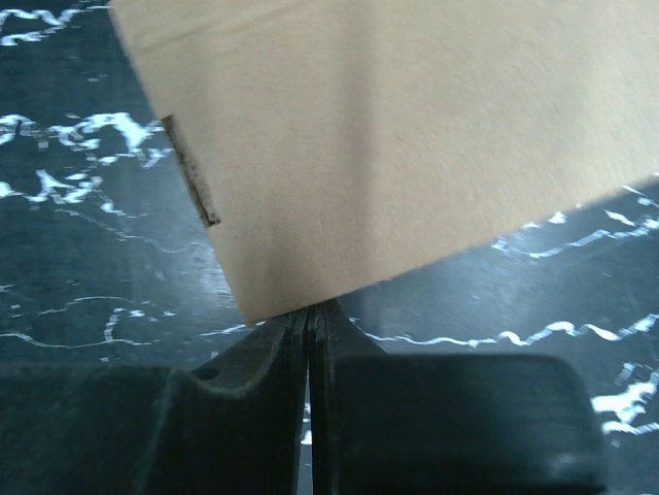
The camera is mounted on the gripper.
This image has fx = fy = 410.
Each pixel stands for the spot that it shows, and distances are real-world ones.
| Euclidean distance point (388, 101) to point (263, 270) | 5.8 cm. |
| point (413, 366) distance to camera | 3.5 cm. |
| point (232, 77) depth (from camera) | 10.8 cm. |
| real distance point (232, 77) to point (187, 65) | 1.2 cm. |
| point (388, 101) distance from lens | 11.2 cm. |
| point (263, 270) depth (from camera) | 11.3 cm. |
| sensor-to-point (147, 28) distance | 10.7 cm. |
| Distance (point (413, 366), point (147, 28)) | 11.4 cm. |
